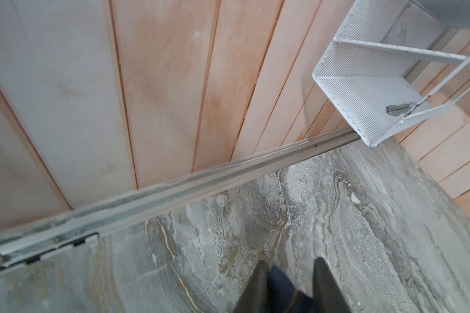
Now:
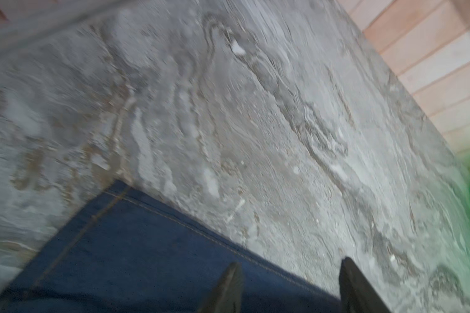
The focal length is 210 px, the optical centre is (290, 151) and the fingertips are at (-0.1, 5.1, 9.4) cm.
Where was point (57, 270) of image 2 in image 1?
out of view
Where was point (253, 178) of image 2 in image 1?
out of view
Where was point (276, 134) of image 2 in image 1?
[386, 282]
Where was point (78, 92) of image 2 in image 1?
[262, 212]
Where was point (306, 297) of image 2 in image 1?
out of view
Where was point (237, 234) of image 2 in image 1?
out of view
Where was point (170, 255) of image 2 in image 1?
out of view
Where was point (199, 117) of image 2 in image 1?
[327, 248]
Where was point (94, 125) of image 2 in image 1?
[266, 236]
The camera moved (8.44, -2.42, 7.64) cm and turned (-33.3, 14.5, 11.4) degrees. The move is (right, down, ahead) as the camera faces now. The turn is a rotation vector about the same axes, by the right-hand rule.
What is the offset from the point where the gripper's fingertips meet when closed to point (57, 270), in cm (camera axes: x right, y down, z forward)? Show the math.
In image 1: out of view, so can't triangulate
Estimated depth ≈ 15.7 cm
Right of the camera ≈ -17.5 cm
Down from the camera ≈ 8.4 cm
Offset = (right, down, depth) − fingertips = (-17.5, 8.4, 15.7) − (-0.1, 5.1, 9.4) = (-17.4, 3.3, 6.3) cm
Between the fingers? no
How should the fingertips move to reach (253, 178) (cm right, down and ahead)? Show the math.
In image 1: out of view, so can't triangulate
Estimated depth ≈ 25.6 cm
Right of the camera ≈ -4.4 cm
Down from the camera ≈ 3.1 cm
Offset = (right, down, depth) − fingertips = (-4.4, 3.1, 25.6) − (-0.1, 5.1, 9.4) = (-4.3, -2.0, 16.2) cm
Between the fingers? no
